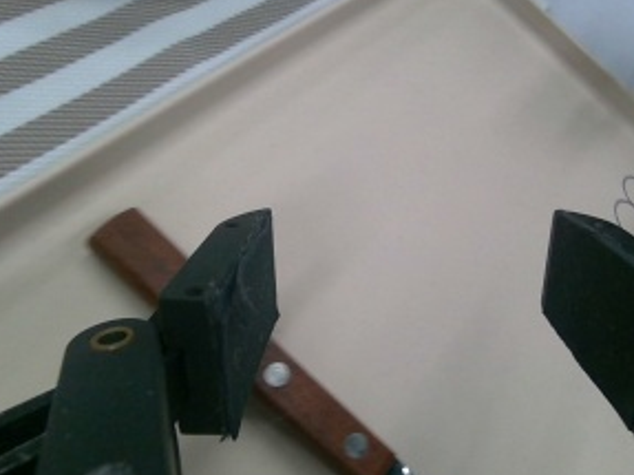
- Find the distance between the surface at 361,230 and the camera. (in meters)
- Approx. 0.172 meters.
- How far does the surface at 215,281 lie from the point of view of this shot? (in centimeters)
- Approx. 7.3 centimeters.
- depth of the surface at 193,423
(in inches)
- Approx. 3.0 inches.
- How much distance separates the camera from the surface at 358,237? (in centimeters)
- Approx. 17.0 centimeters.
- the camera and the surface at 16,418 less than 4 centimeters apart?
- No.
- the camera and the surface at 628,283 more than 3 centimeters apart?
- Yes.
